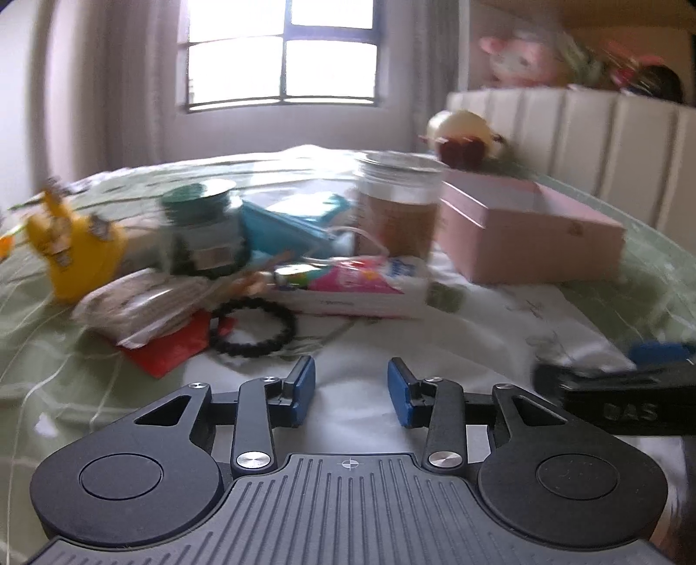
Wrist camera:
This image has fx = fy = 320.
Query: Which object has the greater depth, the spot at (511, 442) or the white tissue pack at (353, 283)?
Result: Between the spot at (511, 442) and the white tissue pack at (353, 283), the object deeper in the scene is the white tissue pack at (353, 283).
Query: How big is the depth gap between the yellow plush at (74, 248) and the folded beige cloth at (139, 304), in centimetres?
Result: The depth offset of the yellow plush at (74, 248) relative to the folded beige cloth at (139, 304) is 3.8 centimetres.
Query: Depth-wise, the blue pouch at (292, 222) or the spot at (531, 457): which comes first?
Result: In the depth comparison of the blue pouch at (292, 222) and the spot at (531, 457), the closer one is the spot at (531, 457).
Query: Straight-line distance, the green-lidded jar at (200, 226) to the yellow plush at (74, 248), in centimetres?
Result: The yellow plush at (74, 248) lies at a distance from the green-lidded jar at (200, 226) of about 12.3 centimetres.
Query: Ranking the red card at (170, 348) and the spot at (205, 230) by distance from the camera, which comes out farther?
Result: Seen from the camera, of the red card at (170, 348) and the spot at (205, 230) the further one is the spot at (205, 230).
Query: The spot at (584, 194) and the green-lidded jar at (200, 226): which of them is farther from the lens?
Result: Between the spot at (584, 194) and the green-lidded jar at (200, 226), the one lying at greater depth is the spot at (584, 194).
Query: The spot at (610, 222) — depth, in centimetres?
Result: The camera sees the spot at (610, 222) at a depth of 27.5 centimetres.
Query: Estimate the distance between the camera and the spot at (383, 320). Answer in centimetres.
Result: From the lens, the spot at (383, 320) is about 21.4 centimetres away.
